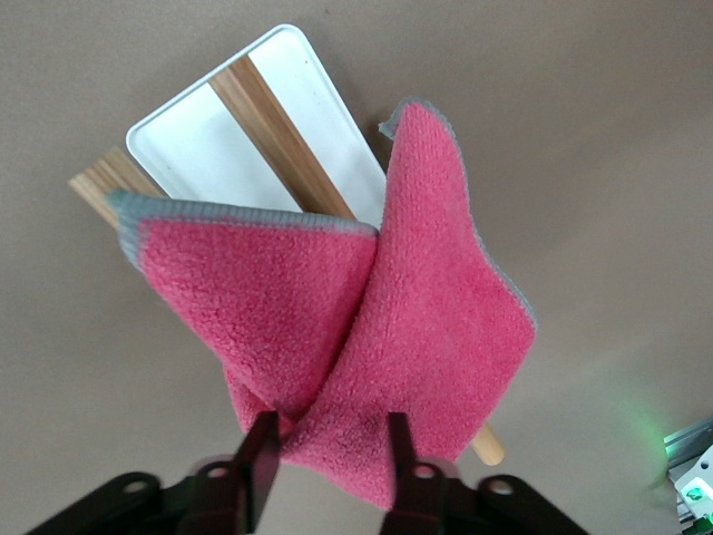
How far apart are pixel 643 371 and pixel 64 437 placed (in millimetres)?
494

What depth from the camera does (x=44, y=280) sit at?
0.827 ft

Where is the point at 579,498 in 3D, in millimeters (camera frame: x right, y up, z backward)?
(258, -266, -503)

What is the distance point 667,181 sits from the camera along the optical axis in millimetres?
304

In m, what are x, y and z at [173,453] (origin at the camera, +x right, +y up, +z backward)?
(-0.148, -0.143, -0.340)

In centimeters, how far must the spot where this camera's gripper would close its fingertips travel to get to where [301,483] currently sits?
26.2

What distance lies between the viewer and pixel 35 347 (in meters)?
0.272

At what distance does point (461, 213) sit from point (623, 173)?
17.4 centimetres

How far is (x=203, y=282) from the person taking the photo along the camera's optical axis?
126 millimetres

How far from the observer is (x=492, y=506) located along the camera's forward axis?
10.3cm

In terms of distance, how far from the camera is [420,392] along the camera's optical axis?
171mm

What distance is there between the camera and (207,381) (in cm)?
31.2

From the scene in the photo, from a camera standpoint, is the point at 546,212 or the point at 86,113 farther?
the point at 546,212

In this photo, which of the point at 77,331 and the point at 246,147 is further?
the point at 77,331

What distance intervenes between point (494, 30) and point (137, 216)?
213 millimetres

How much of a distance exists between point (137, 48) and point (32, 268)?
0.458ft

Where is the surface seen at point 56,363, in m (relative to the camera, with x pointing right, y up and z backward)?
(-0.199, -0.060, -0.281)

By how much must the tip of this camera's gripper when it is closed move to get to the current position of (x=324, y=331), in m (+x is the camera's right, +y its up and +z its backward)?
(-0.002, 0.041, 0.013)

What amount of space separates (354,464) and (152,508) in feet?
0.250

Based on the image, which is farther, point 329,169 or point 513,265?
point 513,265

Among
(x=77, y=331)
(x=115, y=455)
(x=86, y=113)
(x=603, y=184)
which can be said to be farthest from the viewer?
(x=115, y=455)

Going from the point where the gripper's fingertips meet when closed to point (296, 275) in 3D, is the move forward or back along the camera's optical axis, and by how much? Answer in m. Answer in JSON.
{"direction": "back", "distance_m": 0.023}

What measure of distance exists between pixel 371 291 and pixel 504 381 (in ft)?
0.297

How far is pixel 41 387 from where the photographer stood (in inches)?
11.29

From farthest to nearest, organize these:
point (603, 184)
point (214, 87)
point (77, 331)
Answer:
1. point (603, 184)
2. point (77, 331)
3. point (214, 87)

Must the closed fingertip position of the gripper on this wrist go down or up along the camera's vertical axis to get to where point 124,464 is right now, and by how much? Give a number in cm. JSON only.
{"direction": "down", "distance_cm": 8.8}

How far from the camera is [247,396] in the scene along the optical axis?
180 millimetres
